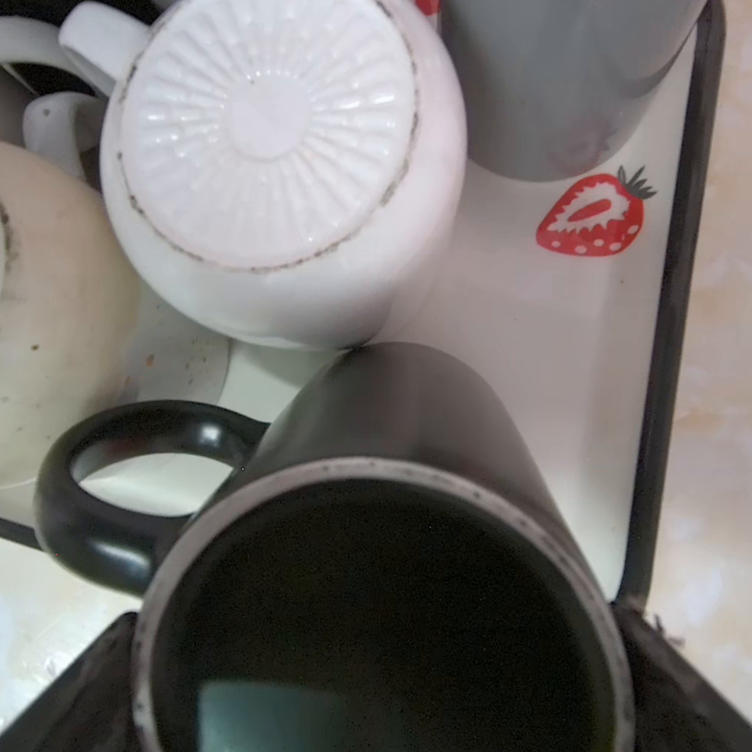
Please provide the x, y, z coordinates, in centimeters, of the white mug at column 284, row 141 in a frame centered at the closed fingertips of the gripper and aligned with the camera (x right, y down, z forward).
-1.9, -9.4, 2.4
